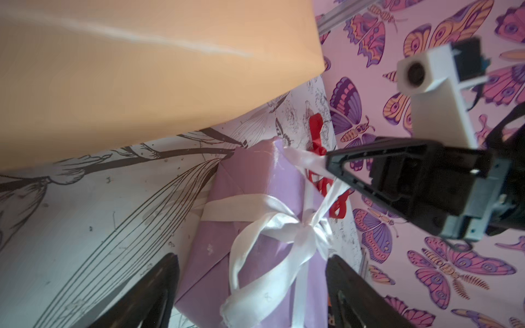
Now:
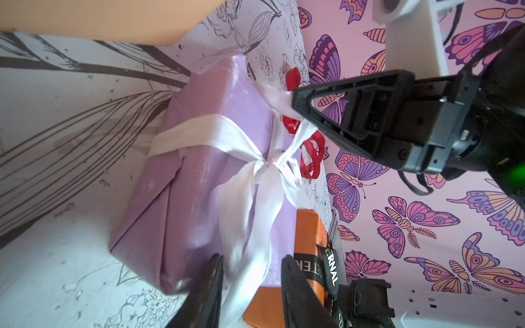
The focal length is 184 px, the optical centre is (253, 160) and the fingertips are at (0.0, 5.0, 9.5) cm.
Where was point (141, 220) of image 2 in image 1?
[203, 281]
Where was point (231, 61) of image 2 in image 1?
[272, 146]
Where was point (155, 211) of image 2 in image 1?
[217, 276]
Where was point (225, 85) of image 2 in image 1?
[269, 168]
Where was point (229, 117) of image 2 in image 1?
[273, 194]
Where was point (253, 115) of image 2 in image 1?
[289, 186]
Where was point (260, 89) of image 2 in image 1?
[295, 155]
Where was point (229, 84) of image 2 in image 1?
[272, 166]
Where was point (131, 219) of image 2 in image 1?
[193, 278]
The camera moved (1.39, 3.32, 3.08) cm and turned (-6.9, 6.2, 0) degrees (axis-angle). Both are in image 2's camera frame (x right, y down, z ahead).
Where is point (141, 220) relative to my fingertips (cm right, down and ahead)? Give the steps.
Match in image 1: (203, 281)
Lens distortion: small
With the camera's turn undone = (203, 281) rotated by (6.9, -6.2, 0) degrees = (185, 255)
Disparity in x = 185 − 141 = 44 px
Pixels from centre = 185 − 253 = -68 px
Depth = (focal length × move right − pixels from centre × move ahead) ÷ disparity = (184 × 1.39 − (-68) × 3.08) ÷ 44 = (255.76 − (-209.44)) ÷ 44 = 465.2 ÷ 44 = 10.6 cm
Right of the camera ≈ -6.5 cm
Down from the camera ≈ 3.2 cm
Offset = (right, down, depth) − fingertips = (-6.5, 3.2, 10.6) − (0.0, 5.0, 9.5) = (-6.5, -1.8, 1.1) cm
Is that point where the fingertips would close? no
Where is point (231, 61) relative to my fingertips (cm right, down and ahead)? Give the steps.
Match in image 1: (272, 146)
Lens distortion: small, but non-square pixels can throw off triangulation
Depth ≈ 12.8 cm
Right of the camera ≈ -1.5 cm
Down from the camera ≈ -6.5 cm
Offset = (right, down, depth) − fingertips = (-1.5, -6.5, 12.8) − (0.0, 5.0, 9.5) = (-1.5, -11.5, 3.3) cm
Is that point where the fingertips would close? no
